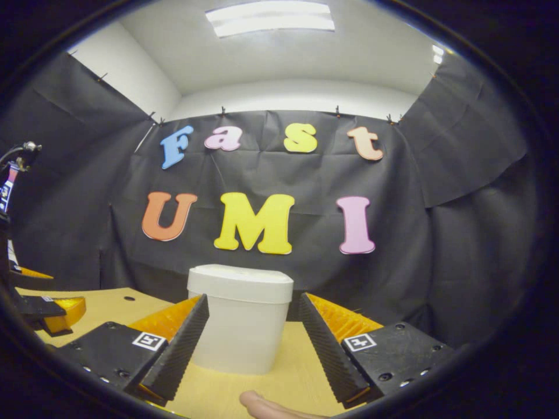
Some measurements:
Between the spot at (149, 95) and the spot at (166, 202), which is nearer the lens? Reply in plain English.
The spot at (166, 202) is closer to the camera.
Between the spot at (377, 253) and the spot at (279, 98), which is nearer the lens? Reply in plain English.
The spot at (377, 253) is closer to the camera.
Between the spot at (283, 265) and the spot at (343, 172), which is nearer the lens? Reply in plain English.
The spot at (283, 265) is closer to the camera.
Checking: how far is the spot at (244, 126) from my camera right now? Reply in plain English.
107.3 centimetres, roughly.
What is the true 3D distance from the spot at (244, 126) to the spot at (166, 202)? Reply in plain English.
That's roughly 71.7 centimetres.
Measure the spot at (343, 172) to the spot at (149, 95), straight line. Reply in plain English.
It's about 192.8 centimetres.
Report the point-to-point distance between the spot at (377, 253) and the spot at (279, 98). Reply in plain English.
It comes to 148.5 centimetres.
